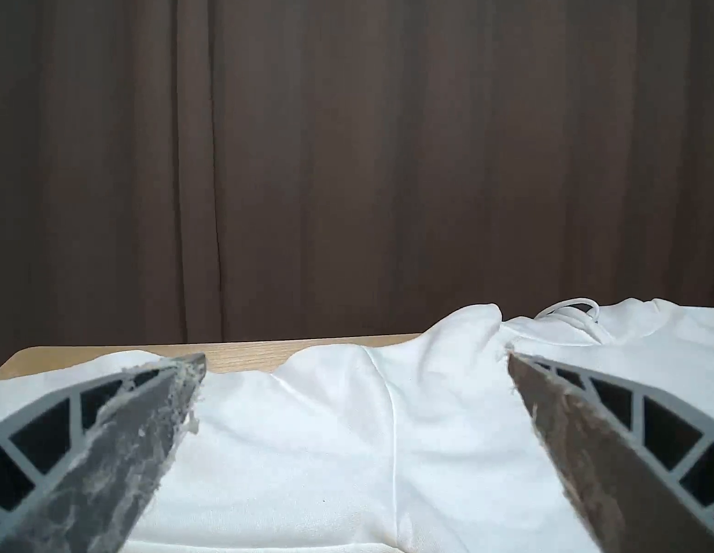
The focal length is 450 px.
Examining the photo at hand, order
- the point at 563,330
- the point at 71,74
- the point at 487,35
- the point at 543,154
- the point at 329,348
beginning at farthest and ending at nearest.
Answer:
the point at 543,154, the point at 487,35, the point at 71,74, the point at 563,330, the point at 329,348

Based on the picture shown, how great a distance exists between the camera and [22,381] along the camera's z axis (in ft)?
1.079

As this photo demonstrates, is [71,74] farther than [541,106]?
No

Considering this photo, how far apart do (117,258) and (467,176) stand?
81.6 cm

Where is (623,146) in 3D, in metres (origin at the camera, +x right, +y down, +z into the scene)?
(0.680, -0.325, 1.058)

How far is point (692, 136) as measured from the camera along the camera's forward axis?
110.6 centimetres

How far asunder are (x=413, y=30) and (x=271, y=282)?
65.9cm

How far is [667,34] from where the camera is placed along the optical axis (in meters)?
1.010

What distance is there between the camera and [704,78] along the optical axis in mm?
1059

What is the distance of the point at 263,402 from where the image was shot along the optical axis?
336 mm

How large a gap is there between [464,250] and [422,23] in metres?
0.546

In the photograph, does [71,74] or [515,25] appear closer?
[71,74]

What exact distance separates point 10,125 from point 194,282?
50.4 cm

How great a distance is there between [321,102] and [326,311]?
485 millimetres

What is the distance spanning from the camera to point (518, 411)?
1.077 ft

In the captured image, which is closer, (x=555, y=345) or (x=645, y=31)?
(x=555, y=345)

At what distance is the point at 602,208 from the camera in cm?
111.7

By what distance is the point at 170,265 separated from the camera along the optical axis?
3.135 ft

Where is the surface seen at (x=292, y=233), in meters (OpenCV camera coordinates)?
(-0.146, -0.094, 1.011)

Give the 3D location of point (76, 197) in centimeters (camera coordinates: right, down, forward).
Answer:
(-58.4, -15.8, 88.3)

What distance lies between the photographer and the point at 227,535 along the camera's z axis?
0.710ft

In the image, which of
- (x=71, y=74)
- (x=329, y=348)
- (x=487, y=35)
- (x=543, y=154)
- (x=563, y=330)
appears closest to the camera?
(x=329, y=348)

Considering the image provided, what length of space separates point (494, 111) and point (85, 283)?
100.8cm
